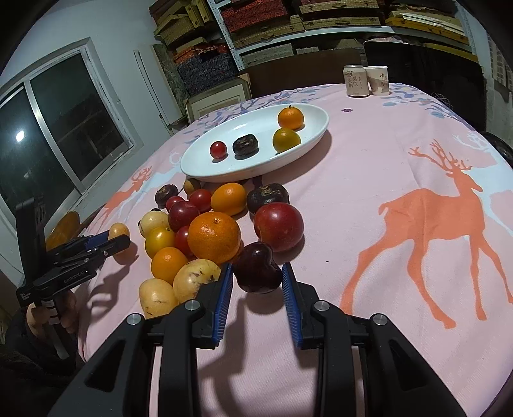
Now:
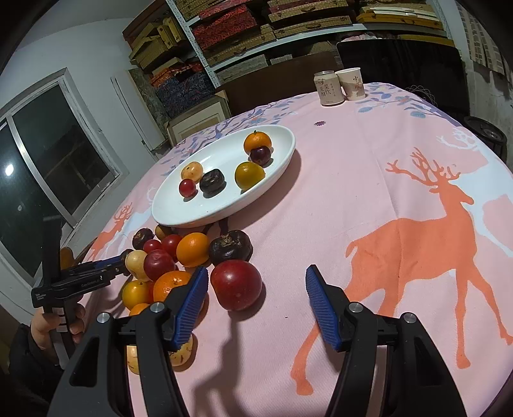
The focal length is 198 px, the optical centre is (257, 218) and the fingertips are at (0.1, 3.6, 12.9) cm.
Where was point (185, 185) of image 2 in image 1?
[216, 147]
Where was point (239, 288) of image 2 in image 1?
[287, 224]
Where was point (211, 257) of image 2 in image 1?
[250, 205]
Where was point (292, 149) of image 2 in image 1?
[326, 125]
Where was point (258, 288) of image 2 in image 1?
[301, 230]
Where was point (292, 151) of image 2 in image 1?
[326, 126]
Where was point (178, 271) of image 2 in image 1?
[216, 213]
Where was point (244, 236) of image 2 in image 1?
[283, 189]
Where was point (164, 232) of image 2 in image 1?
[194, 186]
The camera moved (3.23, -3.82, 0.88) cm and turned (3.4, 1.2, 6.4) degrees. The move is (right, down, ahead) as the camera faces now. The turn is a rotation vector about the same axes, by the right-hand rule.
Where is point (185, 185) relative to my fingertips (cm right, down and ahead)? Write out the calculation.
In image 1: (216, 147)
Lens distortion: too large to triangulate
Depth ~ 30.2 cm
Right of the camera ~ -11.8 cm
Down from the camera ~ -5.4 cm
Offset = (right, down, depth) - fingertips = (-11.8, -5.4, 30.2) - (0.1, 3.6, 12.9) = (-11.9, -9.0, 17.3) cm
Would closing now pinch that exact spot? no
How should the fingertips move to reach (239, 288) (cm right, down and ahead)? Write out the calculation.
In image 1: (287, 224)
Lens distortion: small
With the camera's turn undone = (287, 224) rotated by (-3.4, -1.2, -6.4) degrees = (284, 233)
Parallax in y = 233 - 288 = -55 px
Pixels from centre = 233 - 218 = 15 px
Depth = (focal length * move down - pixels from centre * move ahead) / parallax = (198 * (-3.82) - 15 * 0.88) / (-55) = (-756.36 - 13.2) / (-55) = -769.56 / (-55) = 14.0 cm
Right of the camera ~ -1.4 cm
Down from the camera ~ 5.1 cm
Offset = (right, down, depth) - fingertips = (-1.4, 5.1, 14.0) - (0.1, 3.6, 12.9) = (-1.5, 1.5, 1.1) cm
Would closing now pinch that exact spot? maybe
